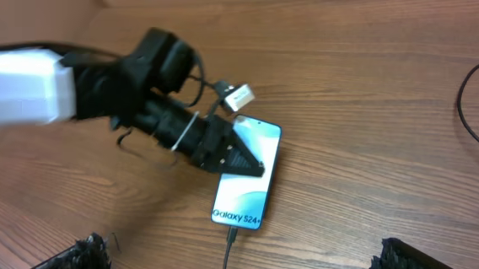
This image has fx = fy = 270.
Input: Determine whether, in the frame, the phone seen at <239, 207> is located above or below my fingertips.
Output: above
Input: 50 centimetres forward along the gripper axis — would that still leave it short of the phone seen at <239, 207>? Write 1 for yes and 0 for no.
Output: 0
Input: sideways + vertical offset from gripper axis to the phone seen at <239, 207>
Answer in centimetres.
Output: 1.6 centimetres left / 16.8 centimetres down
